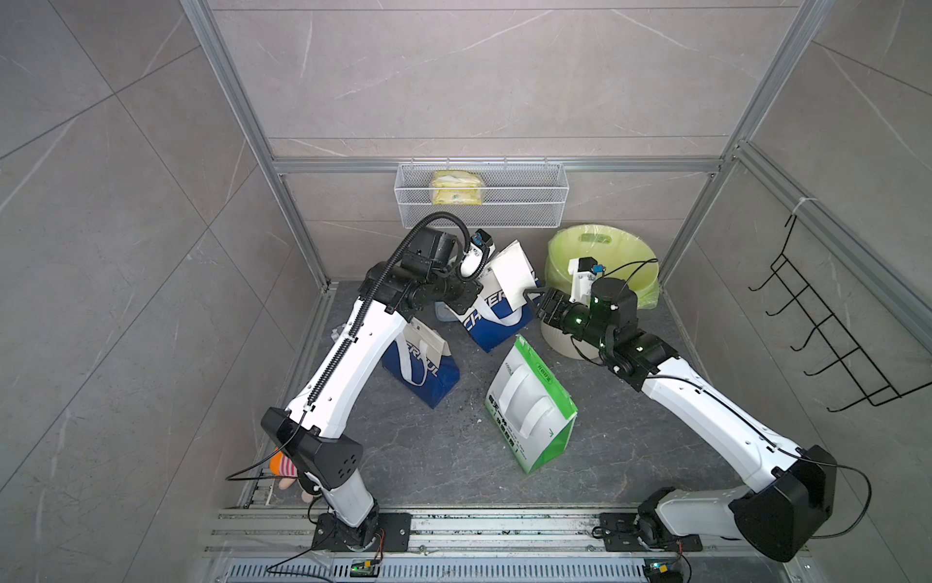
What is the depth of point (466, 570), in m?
0.71
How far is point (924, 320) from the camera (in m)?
0.52
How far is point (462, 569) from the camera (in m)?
0.71
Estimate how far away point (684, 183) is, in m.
0.99
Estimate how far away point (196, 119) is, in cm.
70.5
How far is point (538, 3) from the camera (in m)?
0.70
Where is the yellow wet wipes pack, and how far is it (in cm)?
(449, 187), 88.8 cm
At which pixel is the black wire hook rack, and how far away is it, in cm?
(852, 360), 65.1 cm
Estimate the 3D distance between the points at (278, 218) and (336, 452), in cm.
82.6
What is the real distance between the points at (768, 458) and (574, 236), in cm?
66.2
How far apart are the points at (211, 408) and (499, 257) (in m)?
0.69
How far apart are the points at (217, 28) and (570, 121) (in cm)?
78.4
